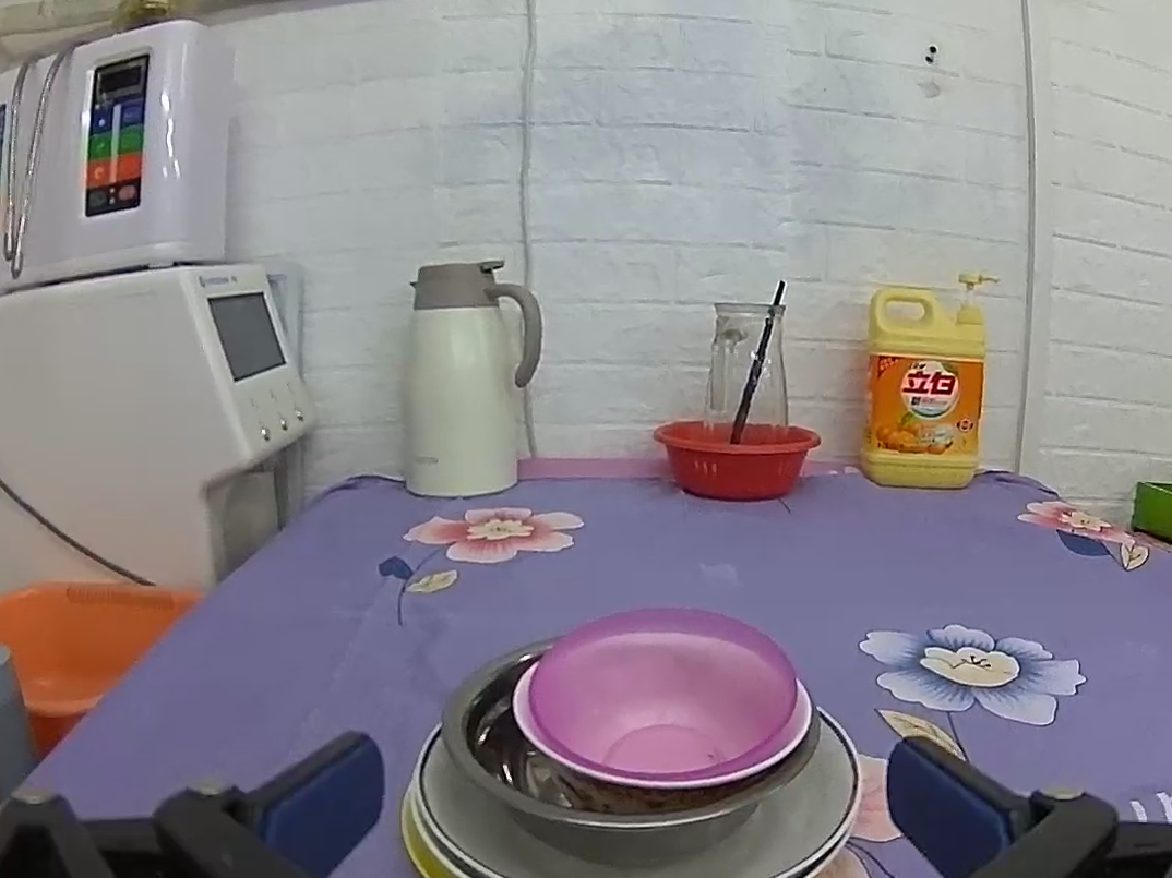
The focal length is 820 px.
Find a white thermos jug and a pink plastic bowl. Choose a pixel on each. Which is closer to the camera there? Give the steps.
White thermos jug: at (461, 389), depth ≈ 84.1 cm
Pink plastic bowl: at (662, 695), depth ≈ 33.3 cm
Comparison: 33.3 < 84.1
Answer: pink plastic bowl
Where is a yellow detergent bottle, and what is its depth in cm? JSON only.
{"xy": [924, 406], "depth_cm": 90.5}
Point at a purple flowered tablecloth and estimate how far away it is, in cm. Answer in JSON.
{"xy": [842, 575], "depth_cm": 63.9}
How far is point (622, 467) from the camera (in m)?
0.980
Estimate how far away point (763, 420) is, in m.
0.878
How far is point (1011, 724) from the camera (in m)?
0.407
